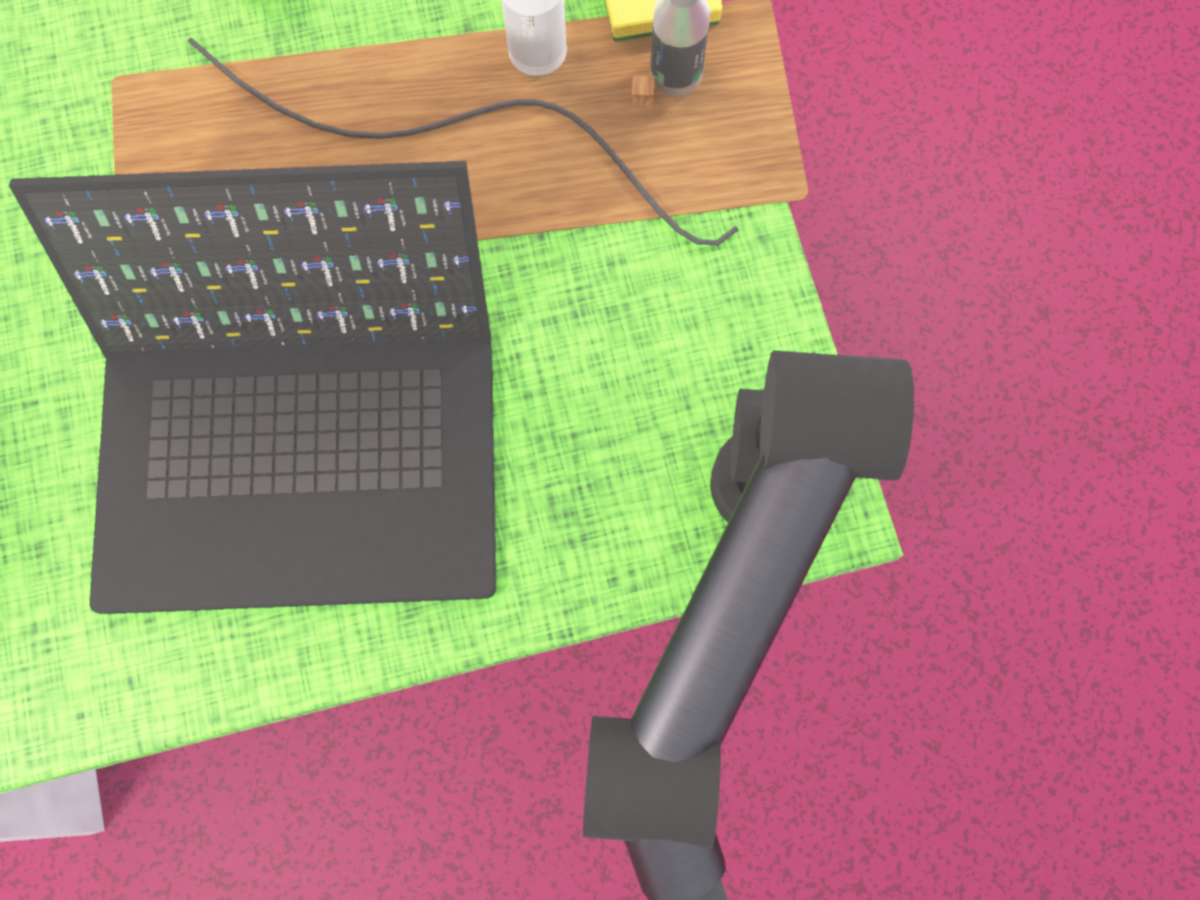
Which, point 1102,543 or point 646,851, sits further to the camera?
point 1102,543

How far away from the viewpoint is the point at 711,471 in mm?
1132

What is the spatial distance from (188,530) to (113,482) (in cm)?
8.4

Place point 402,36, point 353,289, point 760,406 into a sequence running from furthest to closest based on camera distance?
point 402,36 → point 353,289 → point 760,406

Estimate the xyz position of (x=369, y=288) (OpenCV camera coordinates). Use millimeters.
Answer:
(-200, -140, 1094)

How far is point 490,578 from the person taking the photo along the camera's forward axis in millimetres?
1105

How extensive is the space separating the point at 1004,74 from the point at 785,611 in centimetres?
147.8

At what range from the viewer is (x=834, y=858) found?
1657 mm

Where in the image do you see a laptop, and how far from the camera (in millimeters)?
(282, 383), 1152 millimeters

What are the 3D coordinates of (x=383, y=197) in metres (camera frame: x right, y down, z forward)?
(-0.173, -0.201, 1.005)

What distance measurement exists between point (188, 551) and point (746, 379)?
524 millimetres

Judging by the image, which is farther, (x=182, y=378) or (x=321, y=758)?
(x=321, y=758)

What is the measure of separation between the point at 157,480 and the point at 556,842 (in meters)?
0.801

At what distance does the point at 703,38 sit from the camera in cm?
116.2

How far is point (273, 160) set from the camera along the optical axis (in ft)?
4.017

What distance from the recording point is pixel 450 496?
44.27 inches

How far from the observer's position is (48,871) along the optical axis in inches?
65.33

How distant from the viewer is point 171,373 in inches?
45.54
